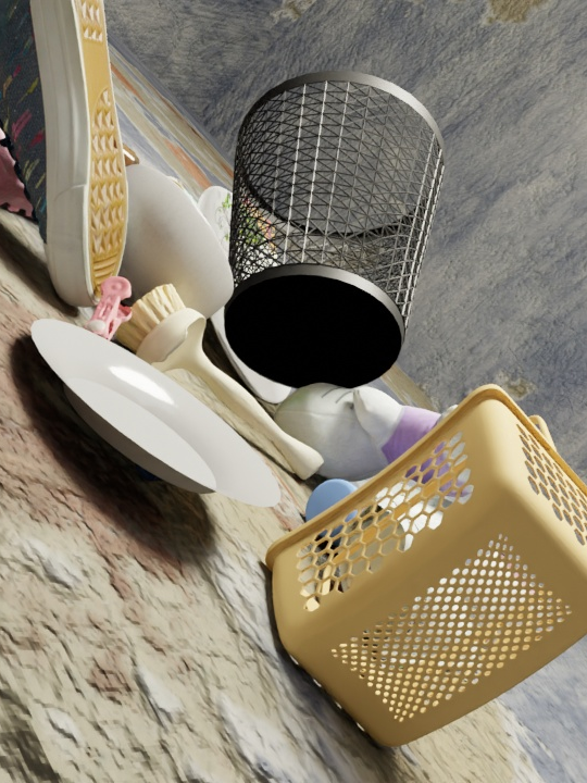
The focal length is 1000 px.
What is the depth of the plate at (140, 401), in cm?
57.7
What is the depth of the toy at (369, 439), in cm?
90.5
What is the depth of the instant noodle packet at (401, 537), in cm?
80.6
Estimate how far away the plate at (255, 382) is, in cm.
102.7
